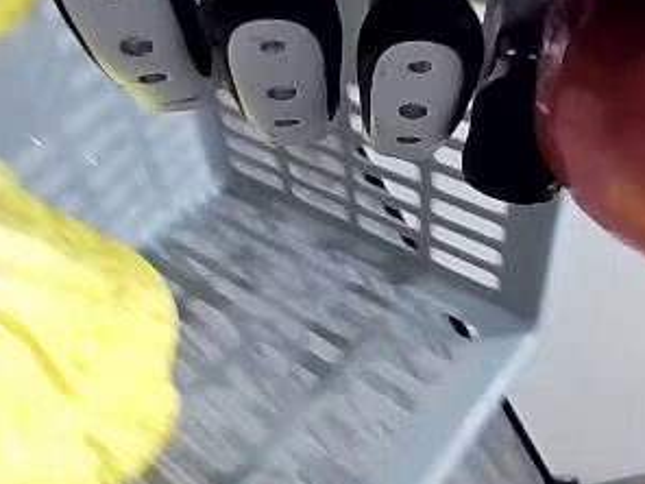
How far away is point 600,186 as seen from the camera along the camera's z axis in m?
0.089

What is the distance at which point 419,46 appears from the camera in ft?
0.332

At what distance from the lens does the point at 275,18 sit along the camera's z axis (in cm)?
10.5

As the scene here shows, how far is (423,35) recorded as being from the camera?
3.92 inches

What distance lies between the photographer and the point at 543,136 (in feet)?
0.321
